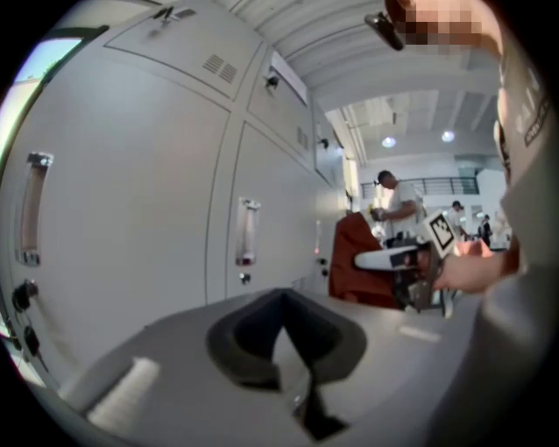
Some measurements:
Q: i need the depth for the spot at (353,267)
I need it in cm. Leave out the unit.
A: 18
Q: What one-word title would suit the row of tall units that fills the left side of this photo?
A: Lockers
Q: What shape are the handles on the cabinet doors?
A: They are tall, narrow rectangles with an upright orientation.
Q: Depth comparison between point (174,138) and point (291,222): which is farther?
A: point (291,222)
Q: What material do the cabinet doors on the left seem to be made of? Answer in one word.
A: Metal
